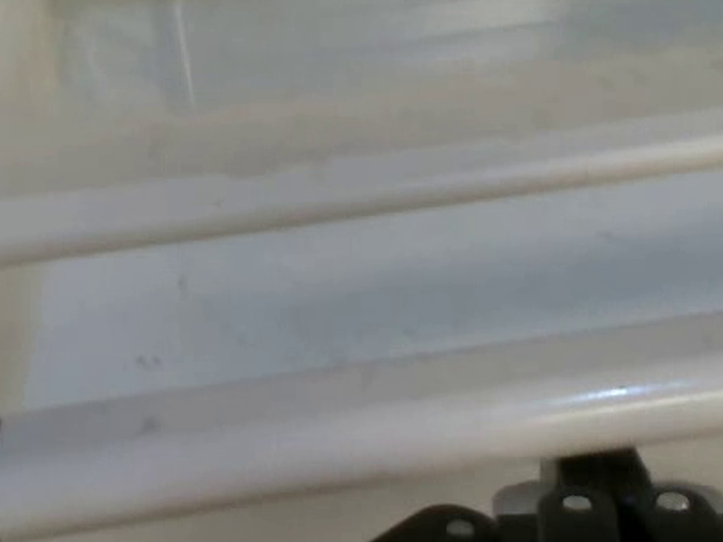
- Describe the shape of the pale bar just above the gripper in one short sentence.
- It is a long, straight bar with a rounded front.
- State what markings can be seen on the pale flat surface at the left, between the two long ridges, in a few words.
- Small dark specks or smudges
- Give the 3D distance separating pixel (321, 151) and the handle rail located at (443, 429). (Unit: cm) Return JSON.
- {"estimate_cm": 5.1}
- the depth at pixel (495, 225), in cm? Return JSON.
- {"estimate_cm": 32.6}
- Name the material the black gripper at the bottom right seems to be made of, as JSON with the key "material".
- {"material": "plastic"}
